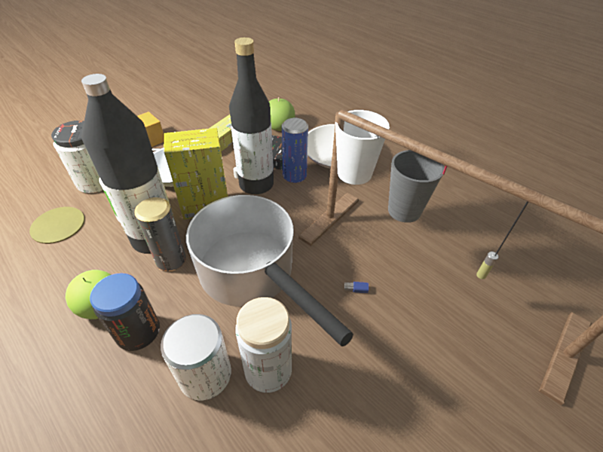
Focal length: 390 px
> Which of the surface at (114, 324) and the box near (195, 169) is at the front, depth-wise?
surface at (114, 324)
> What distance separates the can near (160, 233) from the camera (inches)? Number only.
24.0
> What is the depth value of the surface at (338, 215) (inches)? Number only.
30.2
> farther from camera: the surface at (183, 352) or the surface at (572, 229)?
surface at (572, 229)
